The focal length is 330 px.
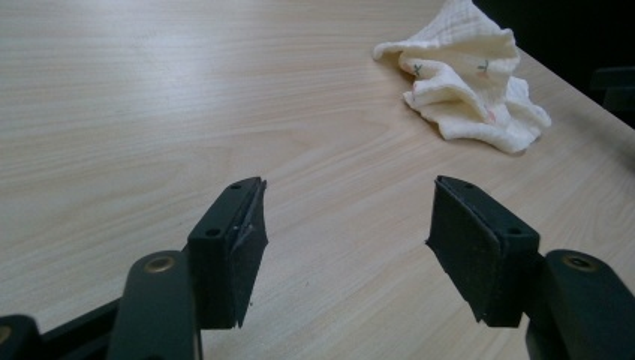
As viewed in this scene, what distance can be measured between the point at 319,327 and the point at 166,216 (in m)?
0.092

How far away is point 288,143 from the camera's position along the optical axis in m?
0.221

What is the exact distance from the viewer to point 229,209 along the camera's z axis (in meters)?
0.080

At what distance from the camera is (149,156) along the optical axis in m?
0.180

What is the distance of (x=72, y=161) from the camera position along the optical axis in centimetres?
16.4

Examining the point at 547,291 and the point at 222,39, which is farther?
the point at 222,39

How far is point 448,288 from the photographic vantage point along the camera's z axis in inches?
7.45

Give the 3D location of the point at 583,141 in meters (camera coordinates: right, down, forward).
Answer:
(0.313, -0.045, 0.379)

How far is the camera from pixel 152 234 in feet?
0.506

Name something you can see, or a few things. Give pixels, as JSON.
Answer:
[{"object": "cloth", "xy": [466, 83]}]

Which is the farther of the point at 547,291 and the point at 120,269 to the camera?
the point at 120,269

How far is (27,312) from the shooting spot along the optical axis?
0.400ft

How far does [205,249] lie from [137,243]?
4.05 inches

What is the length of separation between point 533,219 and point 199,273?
0.271 metres

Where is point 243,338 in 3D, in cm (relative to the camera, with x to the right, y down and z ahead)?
(-3.2, 6.8, 14.0)

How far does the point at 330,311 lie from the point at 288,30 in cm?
26.9

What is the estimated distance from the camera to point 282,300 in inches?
6.09
